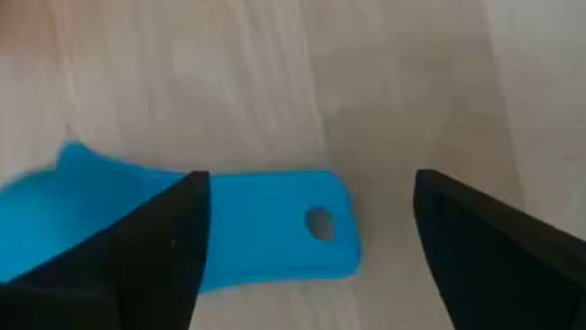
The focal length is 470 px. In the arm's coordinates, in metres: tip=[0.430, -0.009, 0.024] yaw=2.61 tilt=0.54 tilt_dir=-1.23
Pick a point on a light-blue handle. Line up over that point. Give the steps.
Light-blue handle: at (258, 237)
Where the gripper would land: (333, 176)
Offset right in the image ≈ -0.020 m
Offset up in the image ≈ -0.017 m
Image right, in the arm's axes = (cos(yaw), sin(yaw)) = (cos(2.61), sin(2.61)) = (-0.862, 0.507)
Image up, in the arm's axes = (-sin(yaw), cos(yaw)) = (-0.507, -0.862)
Move = offset right · image right + offset up · image up = -0.020 · (-0.862, 0.507) + (-0.017) · (-0.507, -0.862) = (0.026, 0.005) m
Target = tip + move = (0.430, -0.009) + (0.026, 0.005) = (0.456, -0.004) m
Distance to move = √(0.026² + 0.005²) = 0.026 m
Lined up before moving (within 0.02 m)? 0.026 ≥ 0.02, so no
